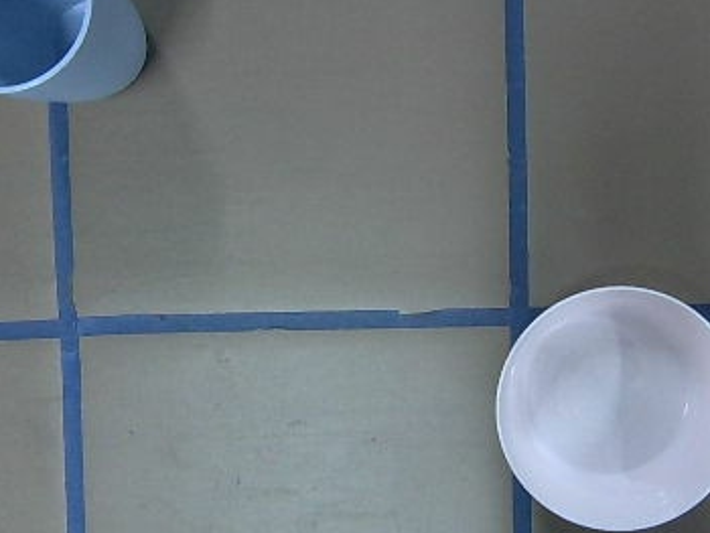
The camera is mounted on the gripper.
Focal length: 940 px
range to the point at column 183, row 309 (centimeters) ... 51
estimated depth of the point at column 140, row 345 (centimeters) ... 52
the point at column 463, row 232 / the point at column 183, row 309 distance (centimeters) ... 15
